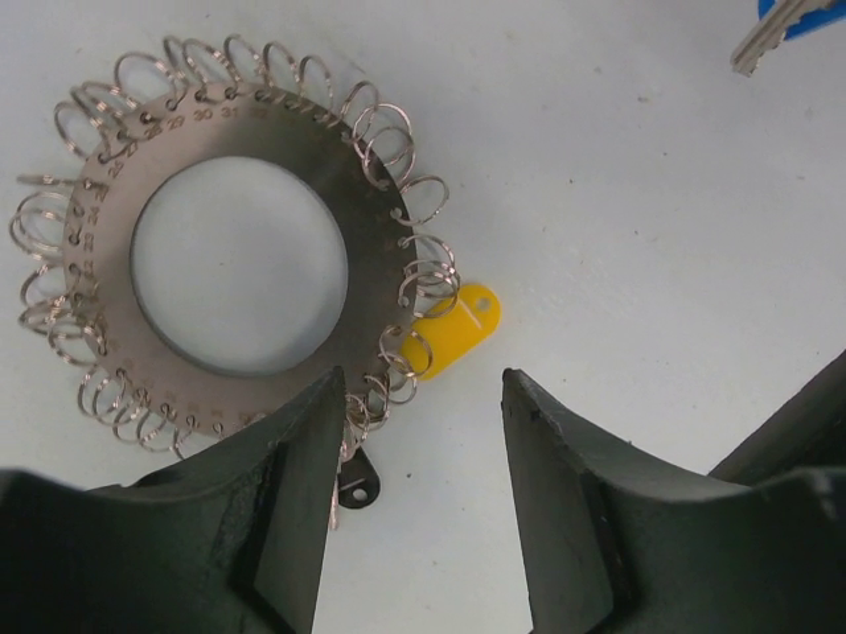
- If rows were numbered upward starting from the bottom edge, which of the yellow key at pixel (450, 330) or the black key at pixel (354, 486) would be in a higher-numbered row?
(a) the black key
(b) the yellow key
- b
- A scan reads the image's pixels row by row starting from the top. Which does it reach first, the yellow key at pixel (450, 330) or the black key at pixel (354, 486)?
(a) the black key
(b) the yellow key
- b
